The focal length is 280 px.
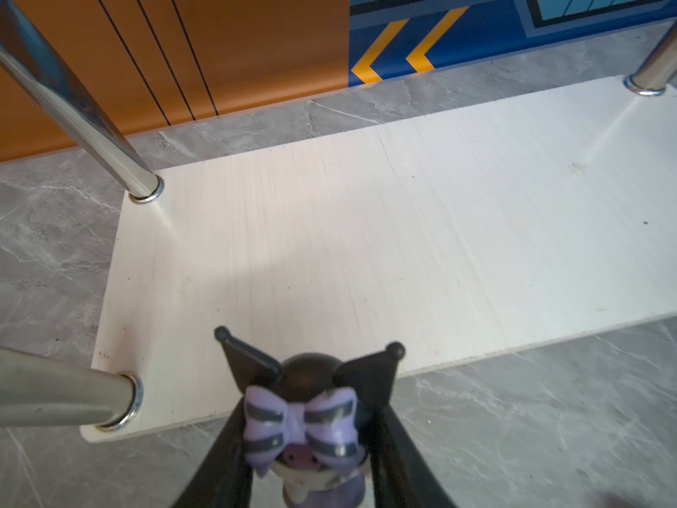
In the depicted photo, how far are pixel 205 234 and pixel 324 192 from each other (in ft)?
0.328

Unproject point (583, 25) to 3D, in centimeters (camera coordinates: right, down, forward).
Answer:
(36.7, -32.3, 46.1)

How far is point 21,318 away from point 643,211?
1.739ft

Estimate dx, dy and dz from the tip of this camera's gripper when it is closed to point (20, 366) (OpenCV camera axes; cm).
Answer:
(-11.8, -0.7, 0.9)

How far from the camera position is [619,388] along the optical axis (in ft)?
0.757

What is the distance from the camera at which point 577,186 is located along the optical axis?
23.2cm

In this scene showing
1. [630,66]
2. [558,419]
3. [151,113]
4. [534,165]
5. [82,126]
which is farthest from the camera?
[630,66]

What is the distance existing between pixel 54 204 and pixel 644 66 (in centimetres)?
61.9

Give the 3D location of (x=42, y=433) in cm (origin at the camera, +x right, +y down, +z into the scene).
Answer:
(-23.8, 13.5, 20.9)

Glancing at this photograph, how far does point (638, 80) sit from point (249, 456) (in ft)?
1.328

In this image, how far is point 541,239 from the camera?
0.695 ft

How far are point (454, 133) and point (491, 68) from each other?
238 millimetres

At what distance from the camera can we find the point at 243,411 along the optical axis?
7.5cm

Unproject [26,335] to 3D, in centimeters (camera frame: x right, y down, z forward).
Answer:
(-29.4, 7.2, 24.2)

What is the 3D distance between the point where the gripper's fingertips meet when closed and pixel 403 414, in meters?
0.151

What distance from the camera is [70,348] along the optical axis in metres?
0.238

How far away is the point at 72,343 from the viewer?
239 millimetres

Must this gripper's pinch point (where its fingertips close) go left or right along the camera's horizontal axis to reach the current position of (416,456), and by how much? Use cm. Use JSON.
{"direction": "right", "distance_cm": 2.6}

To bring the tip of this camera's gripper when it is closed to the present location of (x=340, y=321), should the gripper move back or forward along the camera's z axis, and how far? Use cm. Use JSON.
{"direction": "forward", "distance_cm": 9.0}

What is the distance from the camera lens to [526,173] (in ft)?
0.784

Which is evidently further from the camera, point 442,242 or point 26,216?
point 26,216

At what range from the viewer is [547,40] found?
0.465 m

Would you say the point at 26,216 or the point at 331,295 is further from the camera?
the point at 26,216

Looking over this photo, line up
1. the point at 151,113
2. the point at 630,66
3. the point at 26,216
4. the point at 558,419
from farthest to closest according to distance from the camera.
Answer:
the point at 630,66 → the point at 151,113 → the point at 26,216 → the point at 558,419

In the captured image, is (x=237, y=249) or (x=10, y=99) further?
(x=10, y=99)

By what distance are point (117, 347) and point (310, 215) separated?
0.157 meters

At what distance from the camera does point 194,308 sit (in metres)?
0.188
